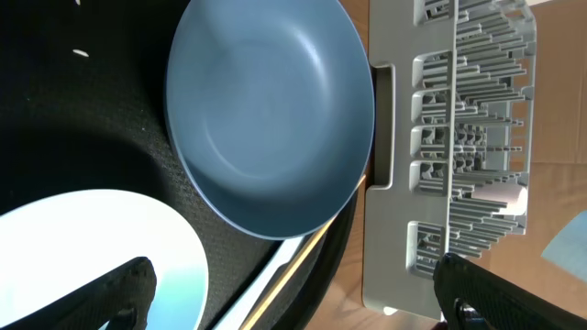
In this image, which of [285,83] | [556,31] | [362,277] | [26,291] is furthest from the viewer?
[556,31]

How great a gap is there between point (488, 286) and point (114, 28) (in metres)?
0.222

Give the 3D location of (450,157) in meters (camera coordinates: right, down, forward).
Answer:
(0.165, -0.008, 0.315)

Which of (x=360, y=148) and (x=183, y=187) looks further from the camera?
(x=360, y=148)

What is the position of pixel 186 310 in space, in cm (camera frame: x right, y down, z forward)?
(-6.7, 9.0, 18.3)

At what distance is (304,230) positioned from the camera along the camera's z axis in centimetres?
23.9

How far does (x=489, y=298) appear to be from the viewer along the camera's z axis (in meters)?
0.071

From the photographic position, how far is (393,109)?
35.4cm

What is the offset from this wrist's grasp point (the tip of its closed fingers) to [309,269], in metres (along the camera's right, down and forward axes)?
(0.015, 0.077, 0.218)

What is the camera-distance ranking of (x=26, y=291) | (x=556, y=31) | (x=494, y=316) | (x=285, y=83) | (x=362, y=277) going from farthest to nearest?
(x=556, y=31)
(x=362, y=277)
(x=285, y=83)
(x=26, y=291)
(x=494, y=316)

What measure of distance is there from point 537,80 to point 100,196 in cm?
96.0

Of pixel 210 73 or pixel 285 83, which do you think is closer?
pixel 210 73

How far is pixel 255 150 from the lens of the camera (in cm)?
25.7

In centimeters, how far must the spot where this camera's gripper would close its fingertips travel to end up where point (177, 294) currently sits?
12.8

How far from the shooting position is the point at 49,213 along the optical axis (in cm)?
13.2

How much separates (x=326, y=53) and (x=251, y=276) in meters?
0.215

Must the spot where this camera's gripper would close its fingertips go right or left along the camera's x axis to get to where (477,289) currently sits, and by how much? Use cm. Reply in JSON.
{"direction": "right", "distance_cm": 4.7}

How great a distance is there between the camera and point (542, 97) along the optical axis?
0.745 metres

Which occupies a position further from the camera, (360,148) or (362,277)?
(362,277)

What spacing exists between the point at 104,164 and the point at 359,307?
0.348 metres

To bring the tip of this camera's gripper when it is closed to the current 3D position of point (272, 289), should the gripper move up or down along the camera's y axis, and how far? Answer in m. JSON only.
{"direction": "down", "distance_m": 0.078}

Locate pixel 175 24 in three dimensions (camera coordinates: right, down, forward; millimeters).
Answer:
(-83, -98, 205)

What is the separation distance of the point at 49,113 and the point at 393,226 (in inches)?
13.31

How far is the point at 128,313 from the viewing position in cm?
8.2

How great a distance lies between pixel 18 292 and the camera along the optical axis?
0.154 m

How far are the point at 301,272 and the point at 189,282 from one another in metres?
0.144

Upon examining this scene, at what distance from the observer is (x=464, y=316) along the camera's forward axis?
0.270 feet
